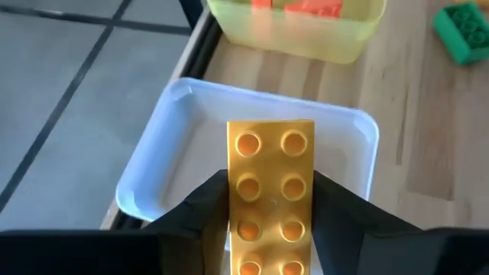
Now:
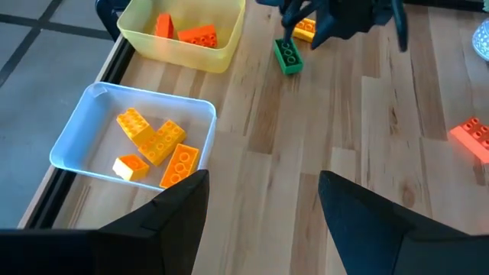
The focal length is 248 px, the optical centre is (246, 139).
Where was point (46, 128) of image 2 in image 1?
[116, 123]
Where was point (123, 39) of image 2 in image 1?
[209, 16]
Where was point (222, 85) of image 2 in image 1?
[352, 81]
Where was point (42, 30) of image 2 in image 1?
[114, 27]
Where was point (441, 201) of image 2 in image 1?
out of view
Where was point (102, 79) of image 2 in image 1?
[182, 74]
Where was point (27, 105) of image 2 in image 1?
[101, 100]
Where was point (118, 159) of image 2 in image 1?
hidden
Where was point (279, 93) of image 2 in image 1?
[451, 95]
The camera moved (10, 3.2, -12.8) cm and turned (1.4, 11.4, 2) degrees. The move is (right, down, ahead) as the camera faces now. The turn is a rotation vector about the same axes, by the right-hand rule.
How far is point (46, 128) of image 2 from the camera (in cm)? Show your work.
Same point in image 1: (116, 123)
Lens distortion: small
With the camera's turn undone = (116, 123) rotated by (-1.4, -11.4, -2) degrees = (44, 133)
Shift in y = 133 − 128 = 5 px, too small to triangulate
Depth ≈ 132.8 cm
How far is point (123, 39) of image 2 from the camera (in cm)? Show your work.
Same point in image 1: (209, 16)
Lens distortion: small
With the camera's turn undone = (209, 16) rotated by (-1.4, -11.4, -2) degrees = (153, 19)
Shift in x = 153 − 123 = 30 px
Pixels from centre = 153 − 246 = -93 px
Depth = (focal length × move right − pixels from centre × move ahead) ÷ shift = (248 × 10 − (-93) × (-12.8)) ÷ 30 = (2480 − 1190.4) ÷ 30 = 1289.6 ÷ 30 = 43.0 cm
